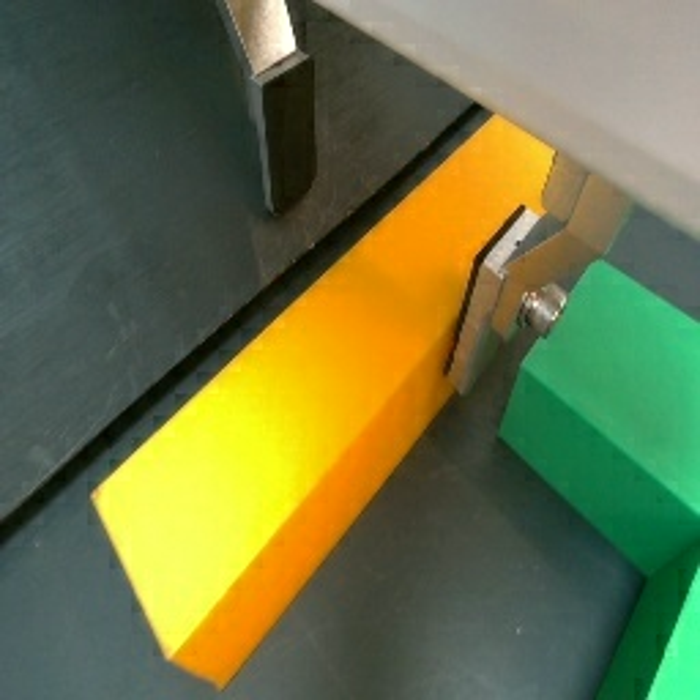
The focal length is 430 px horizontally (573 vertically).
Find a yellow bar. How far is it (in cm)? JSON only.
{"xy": [231, 507], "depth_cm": 9.7}
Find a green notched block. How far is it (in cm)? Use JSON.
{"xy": [605, 406], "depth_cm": 11.0}
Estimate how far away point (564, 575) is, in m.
0.12
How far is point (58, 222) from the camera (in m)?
0.14
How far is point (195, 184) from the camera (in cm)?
15.5
